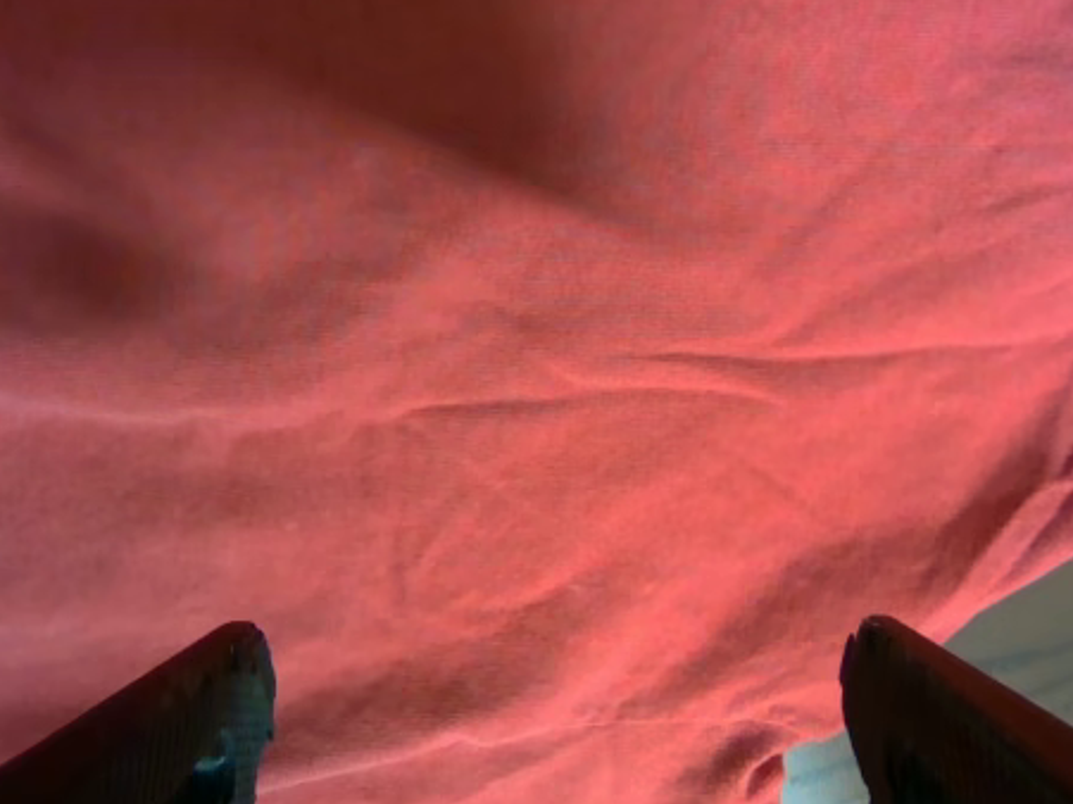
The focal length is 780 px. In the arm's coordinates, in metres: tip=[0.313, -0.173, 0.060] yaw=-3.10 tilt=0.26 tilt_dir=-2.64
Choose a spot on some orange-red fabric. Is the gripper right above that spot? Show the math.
Orange-red fabric: pixel (541, 324)
Where the gripper would land: (475, 437)
Gap right in the image: about 0.014 m
Gap up in the image: about 0.023 m
Image right, in the arm's axes = (cos(yaw), sin(yaw)) = (cos(-3.10), sin(-3.10)) = (-0.999, -0.042)
Image up, in the arm's axes = (-sin(yaw), cos(yaw)) = (0.042, -0.999)
Move = gap right * image right + gap up * image up = 0.014 * (-0.999, -0.042) + 0.023 * (0.042, -0.999) = (-0.013, -0.024) m
New position = tip + move = (0.313, -0.173) + (-0.013, -0.024) = (0.300, -0.197) m
Length of the move = sqrt((-0.013)^2 + (-0.024)^2) = 0.027 m
Lined up (within 0.02 m)? 0.027 >= 0.02, so no
